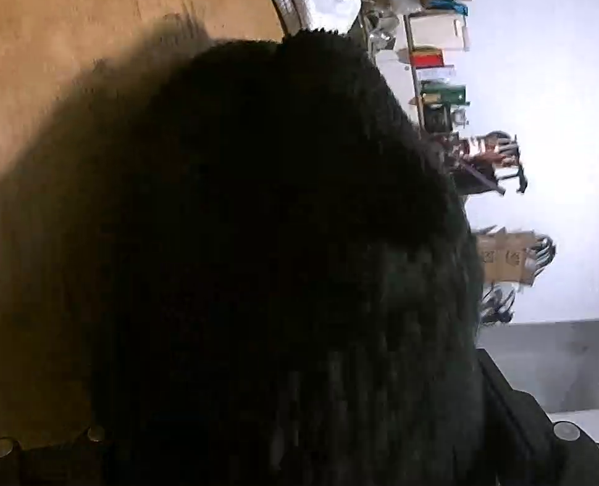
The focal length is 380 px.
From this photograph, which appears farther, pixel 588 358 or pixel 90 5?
pixel 588 358

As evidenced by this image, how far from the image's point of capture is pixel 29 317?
0.114 metres

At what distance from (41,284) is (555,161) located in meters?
2.953

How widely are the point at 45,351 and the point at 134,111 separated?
0.117 meters

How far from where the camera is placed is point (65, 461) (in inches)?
2.48

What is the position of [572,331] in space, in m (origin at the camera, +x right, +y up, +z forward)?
(2.823, -0.919, 3.147)

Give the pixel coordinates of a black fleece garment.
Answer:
(276,292)

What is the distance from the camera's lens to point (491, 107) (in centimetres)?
222.6

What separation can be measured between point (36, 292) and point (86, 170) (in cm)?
5.5

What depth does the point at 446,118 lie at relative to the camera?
220.2 cm

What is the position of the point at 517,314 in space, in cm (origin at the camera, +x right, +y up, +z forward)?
(197.6, -65.4, 302.3)

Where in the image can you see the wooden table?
(29, 14)

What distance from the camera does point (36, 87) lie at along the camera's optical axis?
116 mm

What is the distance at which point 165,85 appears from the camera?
0.606 feet

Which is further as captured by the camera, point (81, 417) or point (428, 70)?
point (428, 70)

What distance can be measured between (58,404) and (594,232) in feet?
11.030

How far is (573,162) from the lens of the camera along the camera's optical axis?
2215 mm

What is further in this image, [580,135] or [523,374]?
[523,374]

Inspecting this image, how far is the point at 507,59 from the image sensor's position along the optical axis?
2019mm
